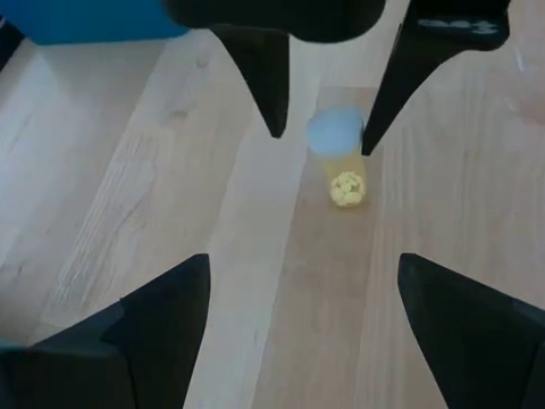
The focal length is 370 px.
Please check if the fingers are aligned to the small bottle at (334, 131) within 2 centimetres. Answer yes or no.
No

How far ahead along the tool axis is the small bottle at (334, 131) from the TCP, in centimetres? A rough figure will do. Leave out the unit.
7

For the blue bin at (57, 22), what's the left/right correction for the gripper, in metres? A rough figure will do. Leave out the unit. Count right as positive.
-0.19

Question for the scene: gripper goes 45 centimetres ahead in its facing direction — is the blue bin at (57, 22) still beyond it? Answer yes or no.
No

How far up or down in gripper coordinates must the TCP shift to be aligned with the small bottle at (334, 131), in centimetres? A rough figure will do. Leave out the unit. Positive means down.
-3

